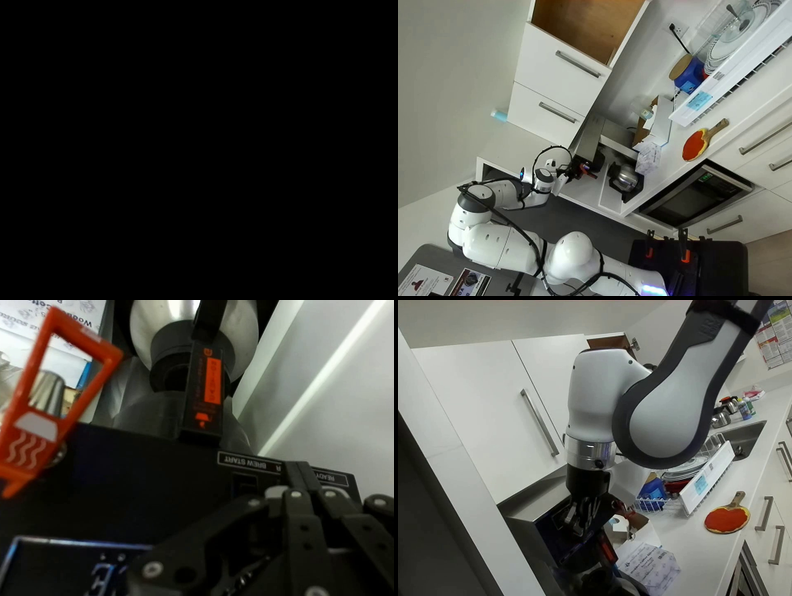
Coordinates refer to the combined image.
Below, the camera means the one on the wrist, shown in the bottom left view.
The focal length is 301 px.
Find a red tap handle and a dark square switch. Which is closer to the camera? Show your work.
Red tap handle: at (32, 442), depth ≈ 9.7 cm
Dark square switch: at (244, 483), depth ≈ 16.9 cm
Depths: 9.7 < 16.9
Closer: red tap handle
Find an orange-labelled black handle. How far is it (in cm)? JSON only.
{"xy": [203, 390], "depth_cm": 19.0}
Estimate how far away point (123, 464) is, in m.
0.15
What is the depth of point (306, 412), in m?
0.42
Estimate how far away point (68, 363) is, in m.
0.45
